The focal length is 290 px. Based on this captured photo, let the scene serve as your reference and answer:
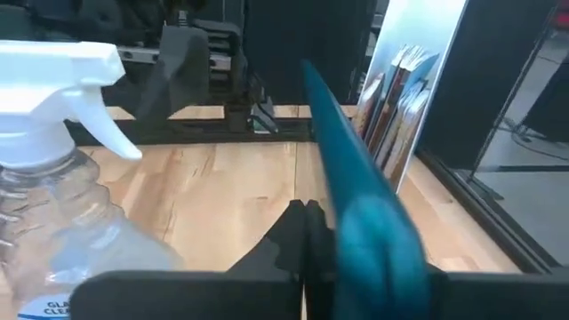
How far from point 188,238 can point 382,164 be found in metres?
0.282

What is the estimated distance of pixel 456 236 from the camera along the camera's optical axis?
1.365 feet

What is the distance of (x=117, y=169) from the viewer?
19.88 inches

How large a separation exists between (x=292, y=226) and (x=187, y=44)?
0.161 meters

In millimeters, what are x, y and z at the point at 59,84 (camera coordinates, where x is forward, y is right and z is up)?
(140, -111, 38)

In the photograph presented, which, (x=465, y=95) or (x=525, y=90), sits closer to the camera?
(x=465, y=95)

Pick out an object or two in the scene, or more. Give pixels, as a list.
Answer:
- spray bottle (67, 244)

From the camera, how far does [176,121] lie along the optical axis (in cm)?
61.6

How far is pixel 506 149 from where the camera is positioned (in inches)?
89.01

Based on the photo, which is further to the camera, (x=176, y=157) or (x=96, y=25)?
(x=176, y=157)

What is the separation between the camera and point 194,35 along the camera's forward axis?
0.627ft

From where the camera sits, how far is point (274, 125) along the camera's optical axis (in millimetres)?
611

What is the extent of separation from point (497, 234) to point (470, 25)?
1294 millimetres

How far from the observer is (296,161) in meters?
0.551

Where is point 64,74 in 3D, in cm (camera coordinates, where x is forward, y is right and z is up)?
(13.8, -10.7, 4.3)

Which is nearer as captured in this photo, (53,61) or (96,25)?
(53,61)

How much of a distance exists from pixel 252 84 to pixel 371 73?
24.9 cm

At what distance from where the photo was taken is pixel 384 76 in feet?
1.182
